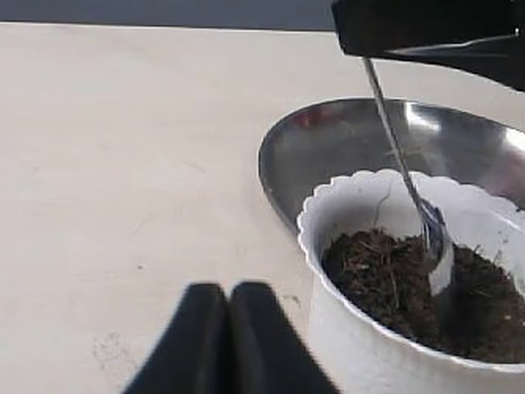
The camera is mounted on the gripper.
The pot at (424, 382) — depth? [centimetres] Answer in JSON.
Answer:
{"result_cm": 30.0}
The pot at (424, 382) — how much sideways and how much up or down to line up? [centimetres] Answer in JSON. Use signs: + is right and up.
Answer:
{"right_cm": 7.8, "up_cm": -12.2}
